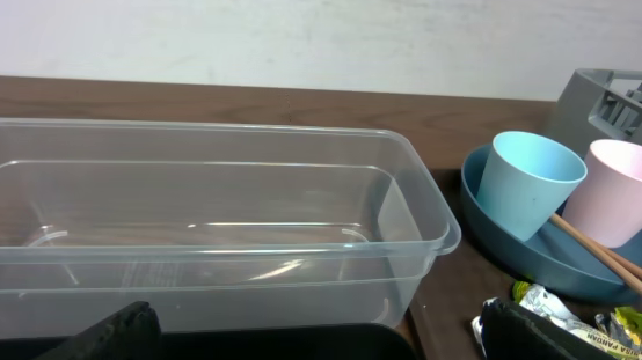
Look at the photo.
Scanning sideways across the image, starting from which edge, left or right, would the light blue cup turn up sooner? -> right
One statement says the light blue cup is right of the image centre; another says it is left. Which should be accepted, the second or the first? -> the first
